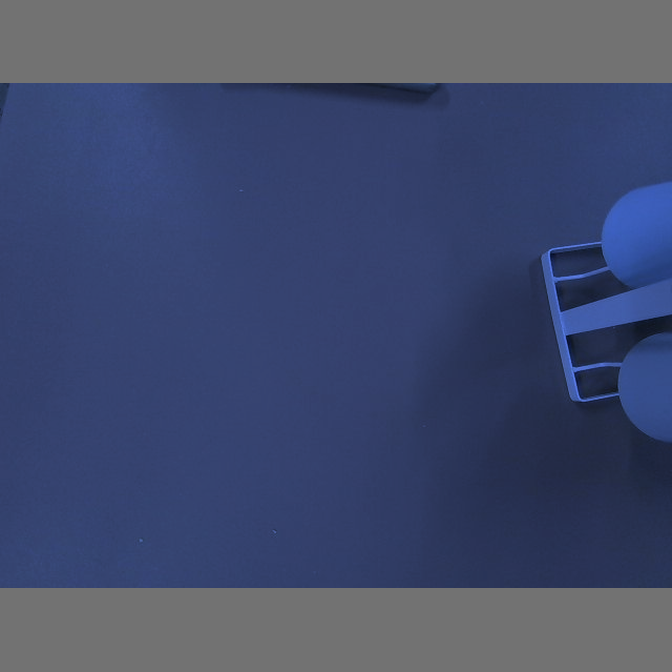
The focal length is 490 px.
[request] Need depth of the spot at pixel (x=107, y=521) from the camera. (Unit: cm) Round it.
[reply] 40
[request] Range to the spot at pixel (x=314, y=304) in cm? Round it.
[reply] 42
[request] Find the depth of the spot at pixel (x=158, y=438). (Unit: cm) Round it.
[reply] 40
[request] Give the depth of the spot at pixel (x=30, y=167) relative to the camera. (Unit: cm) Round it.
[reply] 43
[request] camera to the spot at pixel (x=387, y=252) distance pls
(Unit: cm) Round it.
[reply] 43
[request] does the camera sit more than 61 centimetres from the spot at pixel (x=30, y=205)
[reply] no
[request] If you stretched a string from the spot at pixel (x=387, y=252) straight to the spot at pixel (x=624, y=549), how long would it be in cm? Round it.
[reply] 32
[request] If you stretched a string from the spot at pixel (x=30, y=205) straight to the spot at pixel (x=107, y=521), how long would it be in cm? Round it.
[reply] 28
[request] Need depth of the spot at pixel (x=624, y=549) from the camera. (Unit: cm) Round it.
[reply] 41
